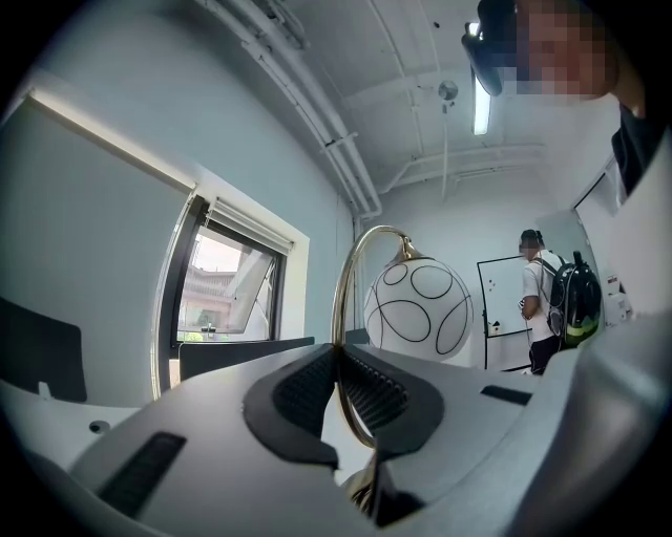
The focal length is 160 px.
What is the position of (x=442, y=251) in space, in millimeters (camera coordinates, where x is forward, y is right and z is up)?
(2021, 1517, 246)

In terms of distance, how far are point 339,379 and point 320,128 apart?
1764mm

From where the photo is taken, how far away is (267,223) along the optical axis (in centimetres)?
104.0

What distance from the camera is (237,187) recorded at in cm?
70.2

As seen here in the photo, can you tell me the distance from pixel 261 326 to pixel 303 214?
0.979 meters

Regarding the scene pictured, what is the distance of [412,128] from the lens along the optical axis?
5.567 feet

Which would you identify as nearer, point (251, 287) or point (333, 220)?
point (251, 287)

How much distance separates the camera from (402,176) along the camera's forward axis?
2.376 metres

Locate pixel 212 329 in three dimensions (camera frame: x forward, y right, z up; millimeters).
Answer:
(980, -942, -470)

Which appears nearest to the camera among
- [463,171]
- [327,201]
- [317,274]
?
[317,274]

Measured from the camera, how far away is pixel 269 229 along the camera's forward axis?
1089 millimetres

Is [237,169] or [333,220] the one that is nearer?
[237,169]

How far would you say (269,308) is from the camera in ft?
3.881

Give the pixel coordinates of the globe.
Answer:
(419, 312)

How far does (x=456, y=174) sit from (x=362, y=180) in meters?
1.632

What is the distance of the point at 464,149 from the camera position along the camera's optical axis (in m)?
1.742

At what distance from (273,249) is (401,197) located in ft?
7.697

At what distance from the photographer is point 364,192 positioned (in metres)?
2.153

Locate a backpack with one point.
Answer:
[551,305]
